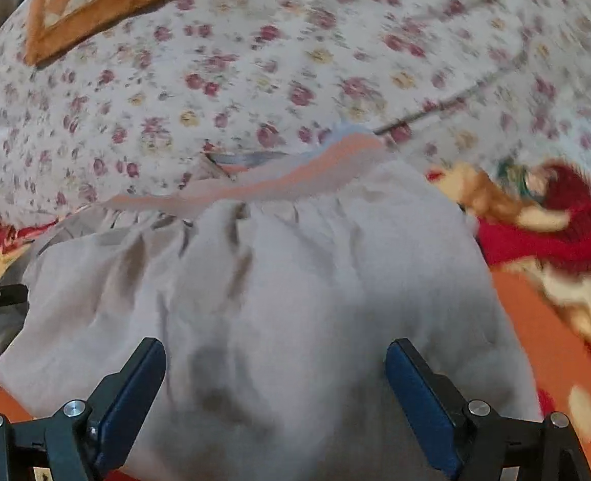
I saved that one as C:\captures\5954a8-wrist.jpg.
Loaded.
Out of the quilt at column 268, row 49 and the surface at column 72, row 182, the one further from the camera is the surface at column 72, row 182.
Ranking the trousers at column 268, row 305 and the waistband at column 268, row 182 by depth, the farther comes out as the waistband.
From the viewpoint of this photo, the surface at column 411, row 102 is three hundred twelve millimetres away.
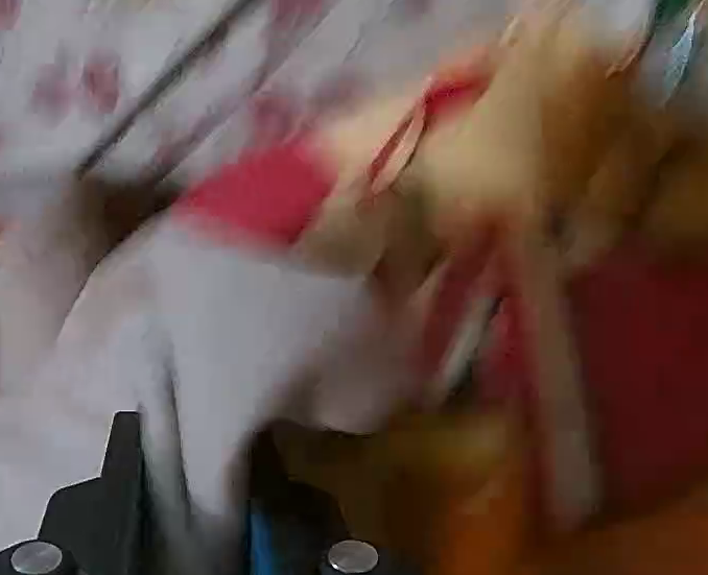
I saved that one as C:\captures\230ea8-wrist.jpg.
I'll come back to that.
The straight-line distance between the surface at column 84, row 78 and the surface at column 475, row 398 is one hundred seventy-seven millimetres.
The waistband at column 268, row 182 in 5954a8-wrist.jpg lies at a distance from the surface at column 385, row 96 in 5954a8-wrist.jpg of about one hundred sixty-eight millimetres.
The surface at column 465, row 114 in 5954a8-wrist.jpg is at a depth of three hundred four millimetres.
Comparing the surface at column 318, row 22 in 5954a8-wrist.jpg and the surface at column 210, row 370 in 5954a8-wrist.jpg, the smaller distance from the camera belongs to the surface at column 210, row 370 in 5954a8-wrist.jpg.
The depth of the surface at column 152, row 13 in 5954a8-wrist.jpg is three hundred thirty-four millimetres.
